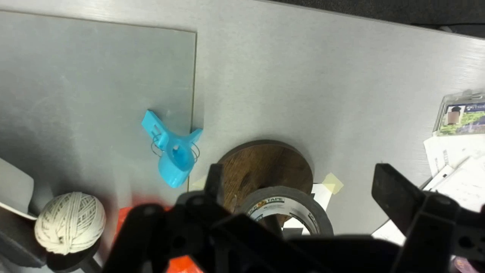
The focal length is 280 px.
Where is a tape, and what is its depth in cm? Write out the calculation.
Location: (318, 210)
Endpoints: (246, 197), (328, 217)
Size in pixels = sqrt((328 - 246)^2 + (217 - 197)^2) = 84 px
Physical size: about 8.4 cm
Depth = focal length * physical size / size in pixels = 280 * 8.4 / 84 = 28.0 cm
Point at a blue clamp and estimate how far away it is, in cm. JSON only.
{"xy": [176, 154], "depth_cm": 30.2}
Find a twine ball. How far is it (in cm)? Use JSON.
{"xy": [69, 223], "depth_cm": 34.4}
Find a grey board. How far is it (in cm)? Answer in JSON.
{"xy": [95, 76], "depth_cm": 32.7}
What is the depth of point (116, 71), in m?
0.328
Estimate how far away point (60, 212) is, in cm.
34.6
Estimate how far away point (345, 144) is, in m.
0.439
